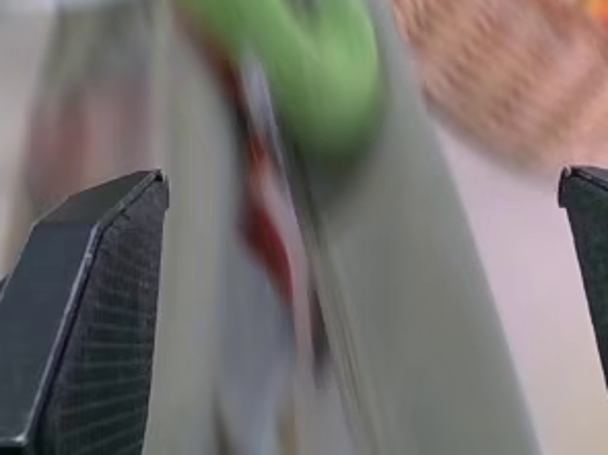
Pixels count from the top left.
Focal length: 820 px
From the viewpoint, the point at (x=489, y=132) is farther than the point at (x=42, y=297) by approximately 364 millimeters.
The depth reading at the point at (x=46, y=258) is 73 millimeters.
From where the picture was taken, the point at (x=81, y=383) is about 68 millimeters away.
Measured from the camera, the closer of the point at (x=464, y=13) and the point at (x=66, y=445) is the point at (x=66, y=445).
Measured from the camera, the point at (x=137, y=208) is 86 millimeters away.
